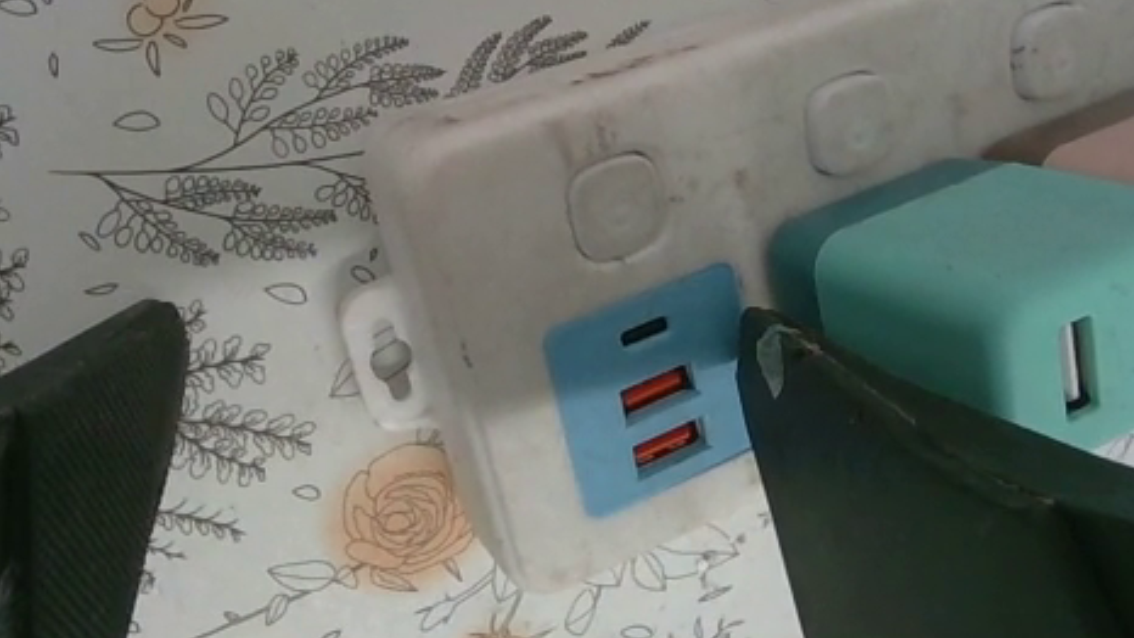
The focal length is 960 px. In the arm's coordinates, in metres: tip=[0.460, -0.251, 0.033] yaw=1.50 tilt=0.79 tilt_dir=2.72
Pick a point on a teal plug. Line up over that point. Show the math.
Teal plug: at (994, 303)
Going straight down, the gripper lands at: (456, 326)
Offset right in the image ≈ 0.049 m
Offset up in the image ≈ 0.012 m
Image right, in the arm's axes = (cos(yaw), sin(yaw)) = (cos(1.50), sin(1.50)) = (0.071, 0.997)
Image up, in the arm's axes = (-sin(yaw), cos(yaw)) = (-0.997, 0.071)
Move = offset right × image right + offset up × image up = 0.049 × (0.071, 0.997) + 0.012 × (-0.997, 0.071) = (-0.008, 0.050) m
Target = tip + move = (0.460, -0.251) + (-0.008, 0.050) = (0.452, -0.201) m
Length of the move = √((-0.008)² + 0.050²) = 0.051 m
Lined up to begin with (within 0.02 m)? 0.051 ≥ 0.02, so no
